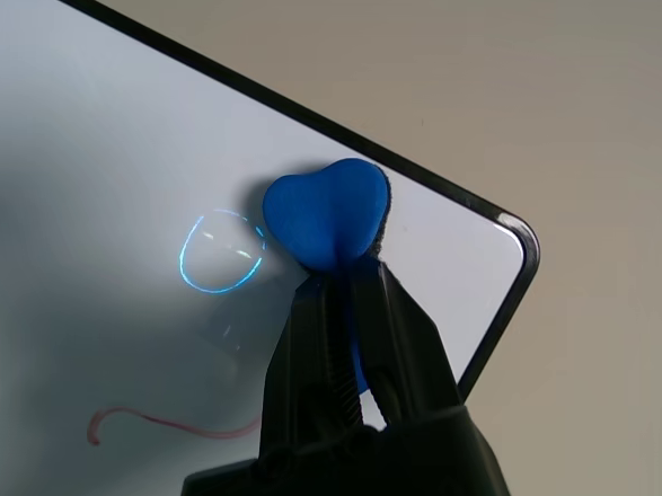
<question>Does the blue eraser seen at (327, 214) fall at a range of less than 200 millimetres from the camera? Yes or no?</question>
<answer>yes</answer>
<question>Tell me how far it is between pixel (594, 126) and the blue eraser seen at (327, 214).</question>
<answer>120 millimetres</answer>
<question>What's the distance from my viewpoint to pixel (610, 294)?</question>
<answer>179 millimetres</answer>
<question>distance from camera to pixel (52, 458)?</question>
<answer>175 millimetres</answer>
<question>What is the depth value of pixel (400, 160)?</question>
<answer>171 millimetres</answer>
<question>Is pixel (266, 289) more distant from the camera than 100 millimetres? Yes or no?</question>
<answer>yes</answer>
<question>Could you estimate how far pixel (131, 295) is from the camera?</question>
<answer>169 millimetres</answer>
